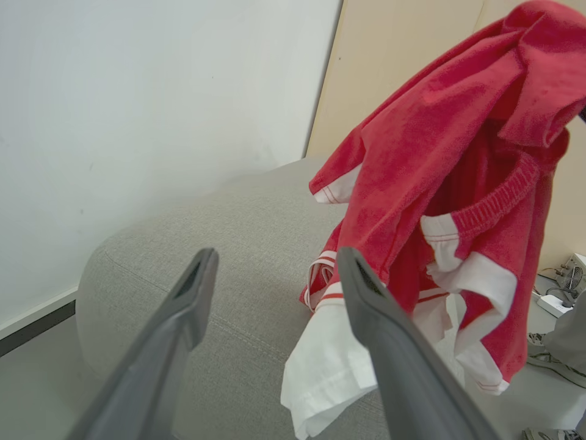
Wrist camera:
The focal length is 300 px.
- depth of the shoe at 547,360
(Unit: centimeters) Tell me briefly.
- 87.8 cm.
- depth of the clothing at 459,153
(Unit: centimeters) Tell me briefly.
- 18.3 cm.
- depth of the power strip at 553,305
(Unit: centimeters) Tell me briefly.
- 123.4 cm.
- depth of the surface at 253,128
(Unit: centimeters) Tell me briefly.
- 108.4 cm.
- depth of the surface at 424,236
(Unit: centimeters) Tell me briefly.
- 20.8 cm.
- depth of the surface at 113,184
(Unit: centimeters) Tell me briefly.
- 66.1 cm.
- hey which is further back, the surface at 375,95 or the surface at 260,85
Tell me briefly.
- Probably the surface at 375,95.
